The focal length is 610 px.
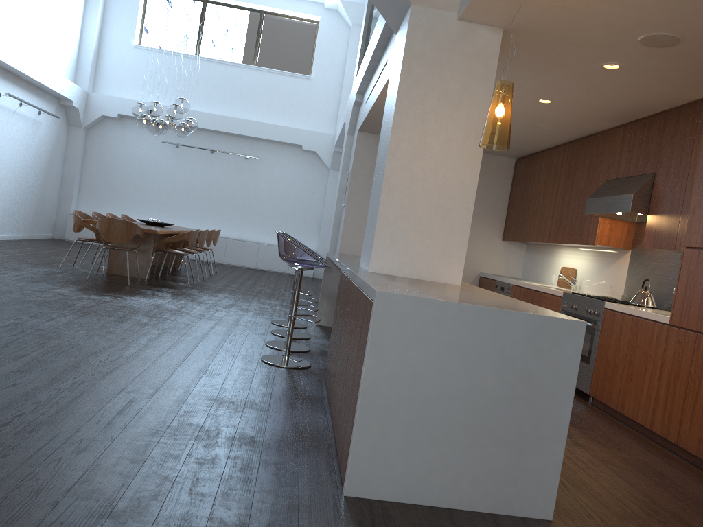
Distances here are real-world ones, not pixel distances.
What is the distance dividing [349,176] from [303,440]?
5.70 meters

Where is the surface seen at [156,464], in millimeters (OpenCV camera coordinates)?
(-808, 834, 2527)

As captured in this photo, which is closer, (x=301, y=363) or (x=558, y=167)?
(x=301, y=363)

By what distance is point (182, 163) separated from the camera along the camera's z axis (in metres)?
14.1

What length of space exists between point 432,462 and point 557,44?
2.84m

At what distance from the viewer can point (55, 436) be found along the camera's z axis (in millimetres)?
2644

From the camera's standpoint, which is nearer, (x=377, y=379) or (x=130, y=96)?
(x=377, y=379)

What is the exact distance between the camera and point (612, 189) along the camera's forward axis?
5.46 m

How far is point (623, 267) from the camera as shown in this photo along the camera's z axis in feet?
19.5

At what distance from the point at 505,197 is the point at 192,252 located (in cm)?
480

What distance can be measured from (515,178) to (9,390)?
269 inches

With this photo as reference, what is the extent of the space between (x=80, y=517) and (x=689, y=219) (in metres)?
3.97

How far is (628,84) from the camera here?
4.52 metres

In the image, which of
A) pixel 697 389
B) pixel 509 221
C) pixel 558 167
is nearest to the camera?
pixel 697 389

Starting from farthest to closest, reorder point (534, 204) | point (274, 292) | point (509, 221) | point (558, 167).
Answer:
point (274, 292)
point (509, 221)
point (534, 204)
point (558, 167)

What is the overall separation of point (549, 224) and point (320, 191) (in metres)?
8.14

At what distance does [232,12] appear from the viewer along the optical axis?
1437 cm

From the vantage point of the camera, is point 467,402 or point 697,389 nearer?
point 467,402

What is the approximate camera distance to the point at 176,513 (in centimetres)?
214

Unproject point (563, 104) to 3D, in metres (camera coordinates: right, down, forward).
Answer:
(1.86, -1.40, 5.35)

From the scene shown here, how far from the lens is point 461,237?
388 cm

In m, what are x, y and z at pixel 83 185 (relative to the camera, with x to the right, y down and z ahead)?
(-6.15, -1.79, 13.97)

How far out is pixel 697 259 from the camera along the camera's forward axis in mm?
3956
